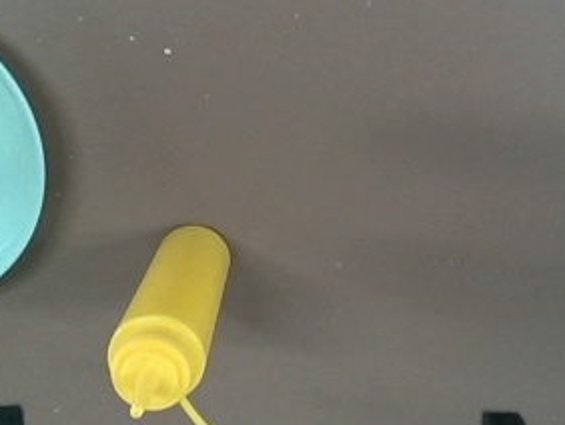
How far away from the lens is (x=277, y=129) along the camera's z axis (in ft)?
1.58

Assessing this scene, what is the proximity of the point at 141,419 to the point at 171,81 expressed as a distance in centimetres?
24.2

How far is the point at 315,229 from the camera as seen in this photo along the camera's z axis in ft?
1.65

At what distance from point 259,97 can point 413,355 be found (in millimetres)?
205

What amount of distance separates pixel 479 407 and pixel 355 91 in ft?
0.79

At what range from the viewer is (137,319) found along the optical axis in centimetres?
38.6

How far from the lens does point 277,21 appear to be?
18.11 inches

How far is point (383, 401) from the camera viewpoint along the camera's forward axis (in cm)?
54.7

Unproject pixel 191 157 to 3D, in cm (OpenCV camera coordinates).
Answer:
(-5.7, -3.5, 49.1)

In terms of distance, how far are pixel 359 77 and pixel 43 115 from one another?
19.8 cm

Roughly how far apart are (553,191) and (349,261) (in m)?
0.14

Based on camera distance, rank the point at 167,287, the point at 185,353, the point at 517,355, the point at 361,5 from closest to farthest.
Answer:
1. the point at 185,353
2. the point at 167,287
3. the point at 361,5
4. the point at 517,355

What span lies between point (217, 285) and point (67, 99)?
15.0 centimetres

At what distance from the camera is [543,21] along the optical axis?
0.46 meters

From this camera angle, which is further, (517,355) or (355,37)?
(517,355)

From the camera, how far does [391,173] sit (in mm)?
489

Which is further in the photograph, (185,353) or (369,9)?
(369,9)

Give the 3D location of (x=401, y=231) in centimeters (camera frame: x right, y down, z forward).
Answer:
(7.7, 1.2, 50.2)

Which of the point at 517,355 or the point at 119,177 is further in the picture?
the point at 517,355

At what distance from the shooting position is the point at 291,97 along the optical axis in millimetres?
475

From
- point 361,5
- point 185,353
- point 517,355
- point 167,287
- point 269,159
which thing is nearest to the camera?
point 185,353

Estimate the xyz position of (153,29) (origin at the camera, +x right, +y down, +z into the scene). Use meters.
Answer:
(-0.078, -0.111, 0.464)

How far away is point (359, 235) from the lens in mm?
504
